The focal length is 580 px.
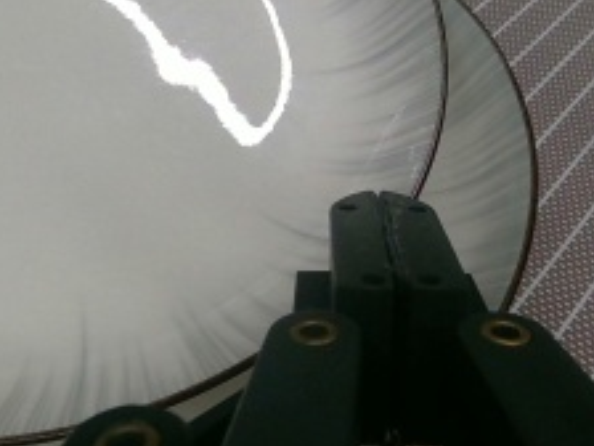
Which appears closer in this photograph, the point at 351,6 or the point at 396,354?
the point at 396,354

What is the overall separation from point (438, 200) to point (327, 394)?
9.0 centimetres

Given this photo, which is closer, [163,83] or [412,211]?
[412,211]

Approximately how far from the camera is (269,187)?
6.24 inches

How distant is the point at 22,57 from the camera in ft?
0.586

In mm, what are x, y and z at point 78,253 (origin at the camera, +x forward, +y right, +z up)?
(139, -52, -7)

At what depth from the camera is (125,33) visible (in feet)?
0.594

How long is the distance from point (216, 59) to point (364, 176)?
0.061 metres

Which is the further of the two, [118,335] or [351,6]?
[351,6]

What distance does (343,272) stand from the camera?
0.083 m

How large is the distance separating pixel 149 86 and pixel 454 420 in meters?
0.136

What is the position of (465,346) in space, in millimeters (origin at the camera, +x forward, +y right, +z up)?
(69, 21, -15)

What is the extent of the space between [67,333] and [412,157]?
8.9 centimetres

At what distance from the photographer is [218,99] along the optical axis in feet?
0.566

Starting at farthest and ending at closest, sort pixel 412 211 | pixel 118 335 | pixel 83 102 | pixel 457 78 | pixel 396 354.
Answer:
pixel 83 102, pixel 457 78, pixel 118 335, pixel 412 211, pixel 396 354

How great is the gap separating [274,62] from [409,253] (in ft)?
0.355

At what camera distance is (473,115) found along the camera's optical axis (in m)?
0.141

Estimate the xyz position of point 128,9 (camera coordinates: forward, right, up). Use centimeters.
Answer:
(18.4, -5.3, 6.7)

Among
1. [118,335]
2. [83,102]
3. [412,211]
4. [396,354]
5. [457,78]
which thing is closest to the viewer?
[396,354]

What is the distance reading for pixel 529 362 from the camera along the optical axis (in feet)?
0.213

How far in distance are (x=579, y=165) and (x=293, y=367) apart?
0.143 m

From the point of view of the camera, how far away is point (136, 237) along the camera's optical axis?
14.4 centimetres

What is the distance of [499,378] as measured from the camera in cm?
6.3
